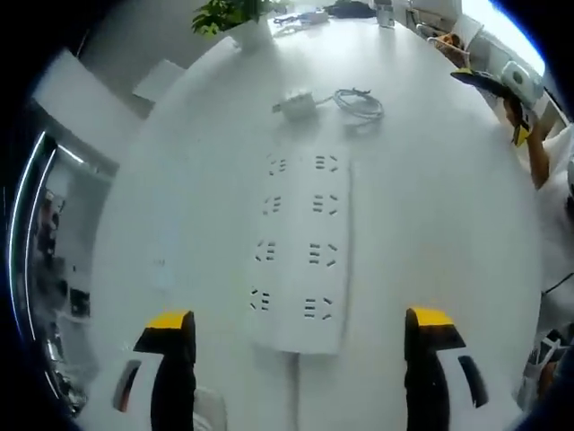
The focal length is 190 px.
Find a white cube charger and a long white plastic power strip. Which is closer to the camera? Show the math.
White cube charger: pixel (295, 101), depth ≈ 22.4 cm
Long white plastic power strip: pixel (299, 251), depth ≈ 16.0 cm
Comparison: 16.0 < 22.4
Closer: long white plastic power strip
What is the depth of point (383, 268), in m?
0.166
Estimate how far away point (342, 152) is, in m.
0.189
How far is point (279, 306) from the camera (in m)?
0.150
